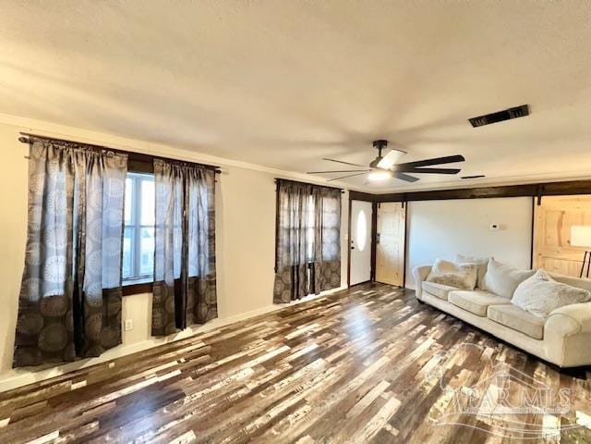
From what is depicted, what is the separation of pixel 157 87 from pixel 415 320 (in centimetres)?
434

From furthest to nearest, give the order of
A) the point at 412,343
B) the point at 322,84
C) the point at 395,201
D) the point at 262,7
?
the point at 395,201 > the point at 412,343 > the point at 322,84 > the point at 262,7

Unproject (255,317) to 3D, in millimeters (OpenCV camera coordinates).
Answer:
(-626, 1489, 4023)

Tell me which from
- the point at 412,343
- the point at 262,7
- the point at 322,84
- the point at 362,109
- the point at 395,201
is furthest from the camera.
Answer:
the point at 395,201

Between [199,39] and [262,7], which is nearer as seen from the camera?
[262,7]

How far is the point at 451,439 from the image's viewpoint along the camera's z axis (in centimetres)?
183

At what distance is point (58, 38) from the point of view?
127cm

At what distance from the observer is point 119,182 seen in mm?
2756

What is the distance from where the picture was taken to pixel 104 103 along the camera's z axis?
78.2 inches

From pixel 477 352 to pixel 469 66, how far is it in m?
3.17

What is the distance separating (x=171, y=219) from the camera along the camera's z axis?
122 inches

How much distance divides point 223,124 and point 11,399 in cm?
298

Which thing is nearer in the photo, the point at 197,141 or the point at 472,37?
the point at 472,37

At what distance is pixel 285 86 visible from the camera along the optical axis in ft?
5.53

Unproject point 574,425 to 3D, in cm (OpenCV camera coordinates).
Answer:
(213, 156, 197)

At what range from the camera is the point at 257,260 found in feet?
13.6

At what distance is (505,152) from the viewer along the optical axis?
3012 mm

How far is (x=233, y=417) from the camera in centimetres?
201

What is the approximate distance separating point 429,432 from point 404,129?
7.95 feet

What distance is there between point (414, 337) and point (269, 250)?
2.43m

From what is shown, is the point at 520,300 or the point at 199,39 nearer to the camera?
the point at 199,39

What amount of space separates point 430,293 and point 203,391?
3.88 m

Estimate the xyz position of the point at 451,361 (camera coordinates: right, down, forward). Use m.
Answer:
(1.73, 1.55, 2.88)
